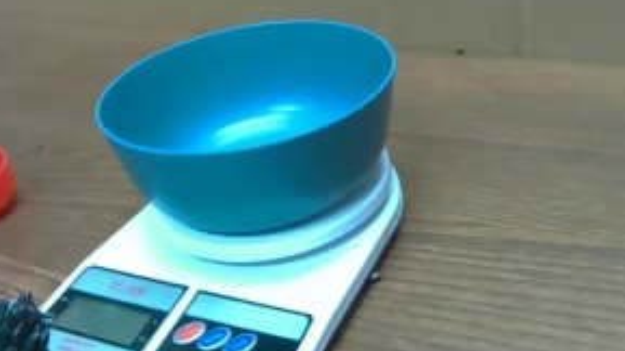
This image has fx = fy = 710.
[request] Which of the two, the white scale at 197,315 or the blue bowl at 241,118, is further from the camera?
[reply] blue bowl
